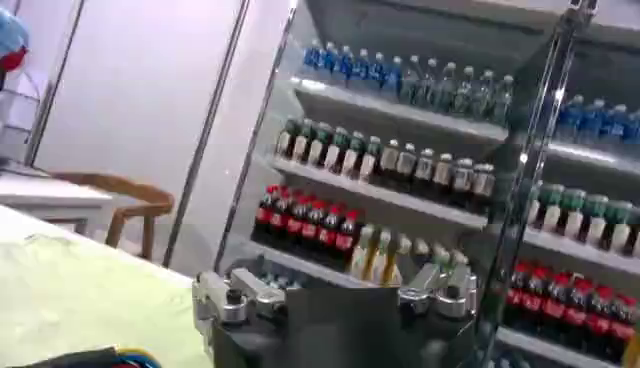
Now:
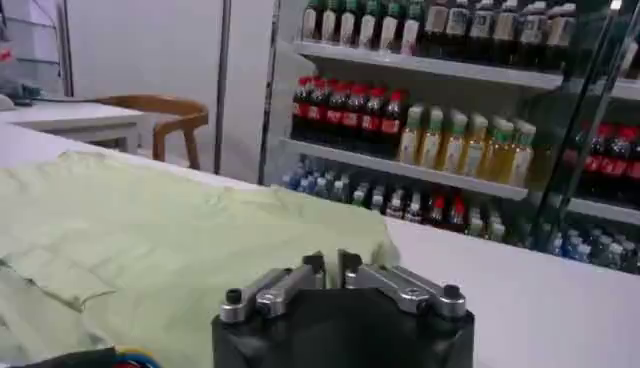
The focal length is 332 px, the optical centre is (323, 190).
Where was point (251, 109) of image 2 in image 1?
[215, 205]
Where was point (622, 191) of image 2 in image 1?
[541, 325]
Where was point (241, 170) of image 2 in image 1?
[194, 263]
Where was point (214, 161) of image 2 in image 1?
[167, 249]
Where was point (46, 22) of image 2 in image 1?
[31, 94]
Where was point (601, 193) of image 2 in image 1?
[524, 325]
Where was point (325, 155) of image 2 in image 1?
[281, 261]
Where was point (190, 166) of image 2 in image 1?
[143, 254]
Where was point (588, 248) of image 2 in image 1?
out of view
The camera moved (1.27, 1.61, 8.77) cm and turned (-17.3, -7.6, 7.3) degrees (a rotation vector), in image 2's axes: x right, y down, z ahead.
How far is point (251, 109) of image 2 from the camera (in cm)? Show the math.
Match in image 1: (215, 205)
Lens distortion: small
Corrected for the turn = (215, 205) rotated by (17.3, 7.6, -7.3) degrees = (256, 115)
Disparity in y = 115 - 109 = 6 px, too small to triangulate
Depth: about 194.1 cm
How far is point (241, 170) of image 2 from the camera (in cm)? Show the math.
Match in image 1: (194, 263)
Lens distortion: small
Corrected for the turn = (194, 263) rotated by (17.3, 7.6, -7.3) degrees = (249, 173)
Disparity in x = 249 - 241 = 8 px, too small to triangulate
Depth: about 207.0 cm
